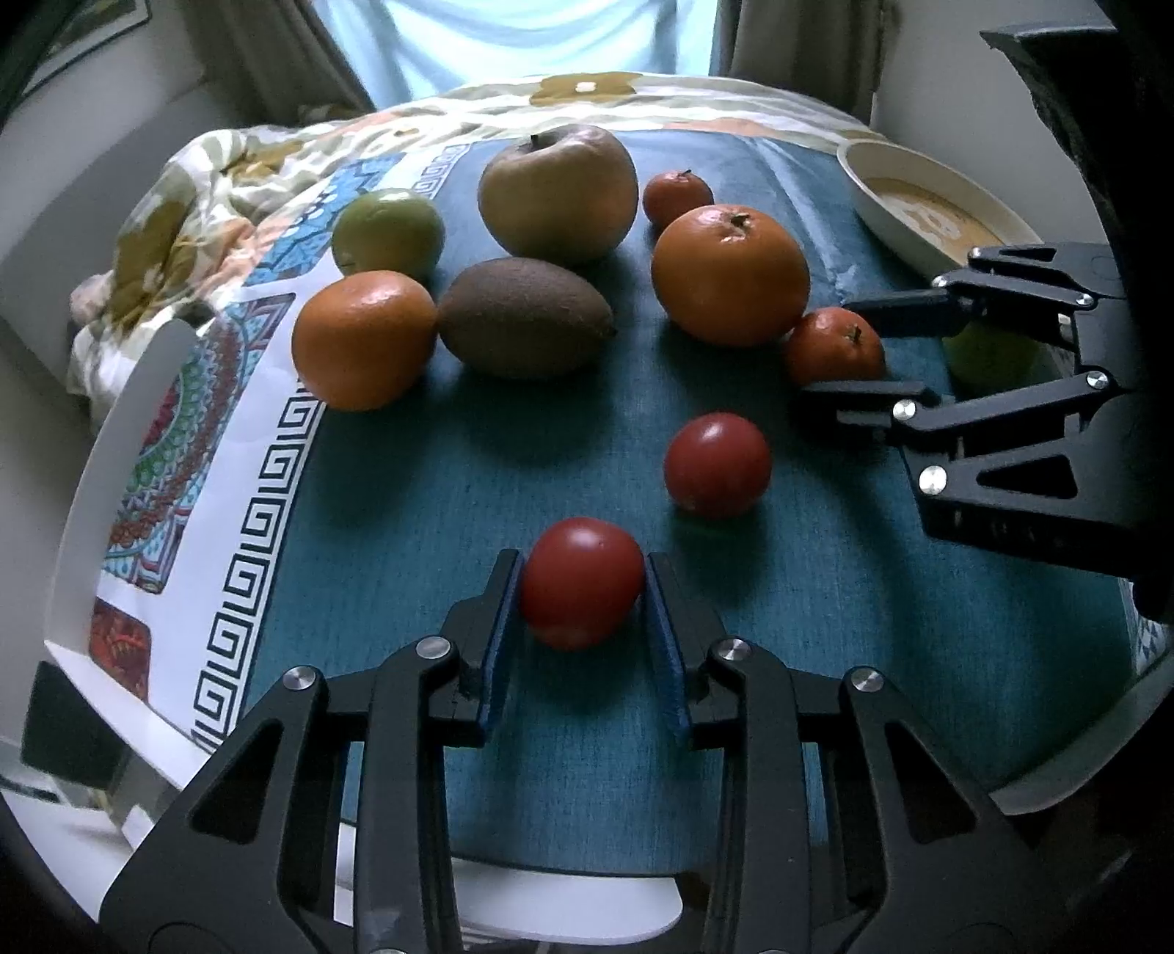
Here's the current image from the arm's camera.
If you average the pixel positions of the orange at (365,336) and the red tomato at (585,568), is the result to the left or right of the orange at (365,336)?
right

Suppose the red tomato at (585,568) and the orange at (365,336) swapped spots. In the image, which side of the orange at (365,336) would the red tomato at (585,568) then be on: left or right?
left

